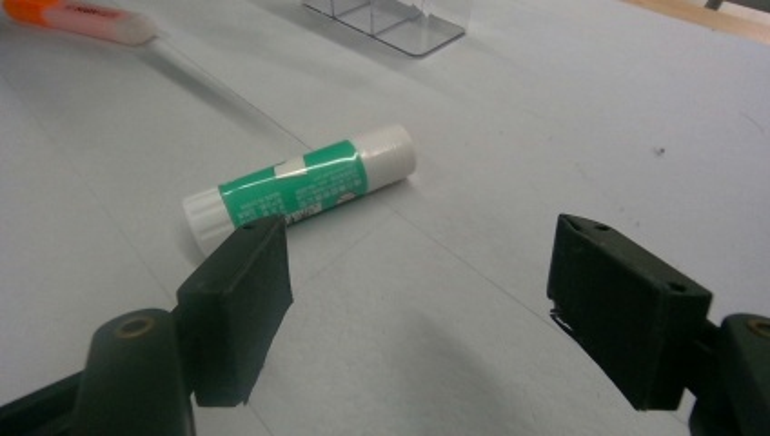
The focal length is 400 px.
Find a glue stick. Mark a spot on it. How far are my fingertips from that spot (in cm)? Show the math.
Where the fingertips would meet: pixel (415, 240), depth ≈ 11.2 cm
Glue stick: pixel (298, 188), depth ≈ 15.7 cm
Ahead = object depth - fingertip depth = 15.7 - 11.2 = 4.5 cm
Right of the fingertips ≈ -4.3 cm
Down from the fingertips ≈ -1.8 cm
Straight-line distance = √(ahead² + right² + down²) = √(4.5² + (-4.3)² + (-1.8)²) = 6.5 cm
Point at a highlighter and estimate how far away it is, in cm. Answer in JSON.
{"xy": [113, 24], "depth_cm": 26.5}
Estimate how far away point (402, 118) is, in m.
0.222
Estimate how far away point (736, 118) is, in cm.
22.6
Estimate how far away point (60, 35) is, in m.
0.278
